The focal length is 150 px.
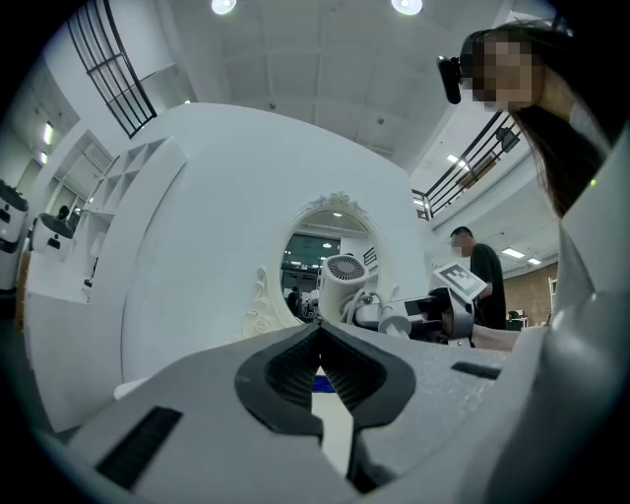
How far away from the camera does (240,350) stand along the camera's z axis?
0.065 metres

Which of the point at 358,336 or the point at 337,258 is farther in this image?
the point at 337,258

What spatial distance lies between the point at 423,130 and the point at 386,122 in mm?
1072

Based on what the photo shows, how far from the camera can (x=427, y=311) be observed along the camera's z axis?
149 millimetres

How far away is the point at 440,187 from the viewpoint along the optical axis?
2655mm

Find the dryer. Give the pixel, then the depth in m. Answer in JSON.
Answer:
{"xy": [346, 281], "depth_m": 0.199}

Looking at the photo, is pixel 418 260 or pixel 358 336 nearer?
pixel 358 336

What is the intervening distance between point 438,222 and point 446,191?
2.853 ft

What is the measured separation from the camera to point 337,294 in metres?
0.207

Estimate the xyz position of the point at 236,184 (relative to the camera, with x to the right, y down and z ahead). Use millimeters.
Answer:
(-472, -396, 773)

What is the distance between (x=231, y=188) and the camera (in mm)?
761

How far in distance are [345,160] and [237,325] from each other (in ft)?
3.677

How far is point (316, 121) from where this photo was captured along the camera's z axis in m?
3.621

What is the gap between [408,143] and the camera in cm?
333.8

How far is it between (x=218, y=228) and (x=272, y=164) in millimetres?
514

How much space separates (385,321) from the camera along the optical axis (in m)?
0.132

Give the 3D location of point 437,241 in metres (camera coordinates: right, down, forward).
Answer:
(2.435, -0.201, 2.519)

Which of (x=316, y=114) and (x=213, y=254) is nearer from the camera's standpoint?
(x=213, y=254)
